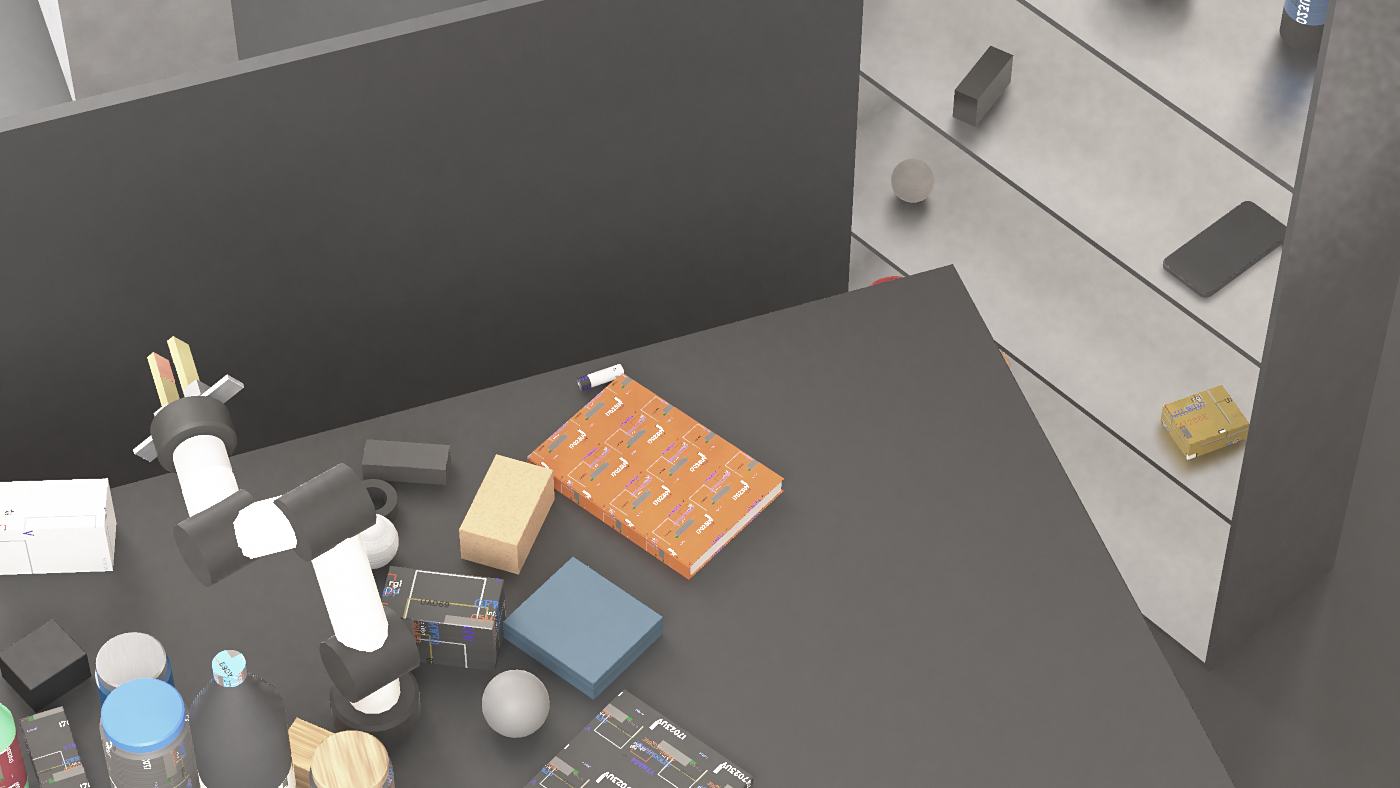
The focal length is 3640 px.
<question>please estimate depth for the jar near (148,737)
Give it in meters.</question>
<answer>3.43 m.</answer>
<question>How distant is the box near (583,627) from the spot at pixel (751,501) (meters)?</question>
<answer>0.24 m.</answer>
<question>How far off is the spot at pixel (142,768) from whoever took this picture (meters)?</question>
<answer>3.45 m.</answer>
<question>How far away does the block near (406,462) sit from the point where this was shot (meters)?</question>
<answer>3.79 m.</answer>
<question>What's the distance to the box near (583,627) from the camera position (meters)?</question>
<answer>3.65 m.</answer>
